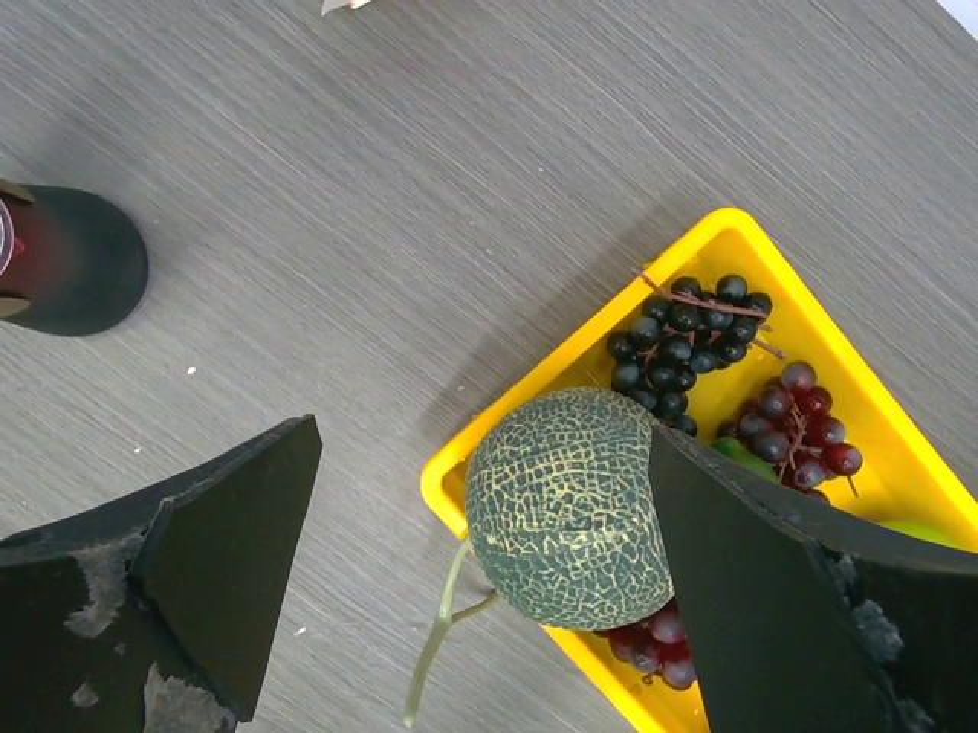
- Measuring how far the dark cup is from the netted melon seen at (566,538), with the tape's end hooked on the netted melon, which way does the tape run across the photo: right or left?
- Left.
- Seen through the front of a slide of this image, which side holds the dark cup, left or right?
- Left.
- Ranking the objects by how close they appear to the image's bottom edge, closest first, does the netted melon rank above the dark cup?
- Yes.
